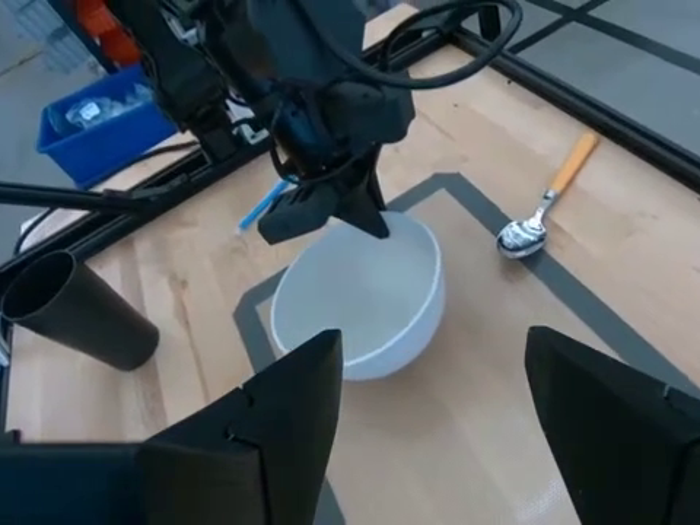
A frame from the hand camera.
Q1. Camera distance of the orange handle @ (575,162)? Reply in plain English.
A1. The distance between the lens and the orange handle @ (575,162) is 47.5cm.

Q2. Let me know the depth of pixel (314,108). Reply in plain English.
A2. Pixel (314,108) lies at roughly 33.3cm from the camera.

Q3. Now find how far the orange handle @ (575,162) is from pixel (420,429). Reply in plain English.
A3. The Euclidean distance from pixel (420,429) to the orange handle @ (575,162) measures 31.3cm.

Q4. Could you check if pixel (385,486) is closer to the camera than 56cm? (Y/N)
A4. Y

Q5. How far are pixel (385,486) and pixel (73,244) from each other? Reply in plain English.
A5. Straight-line distance, pixel (385,486) to pixel (73,244): 56.4cm.

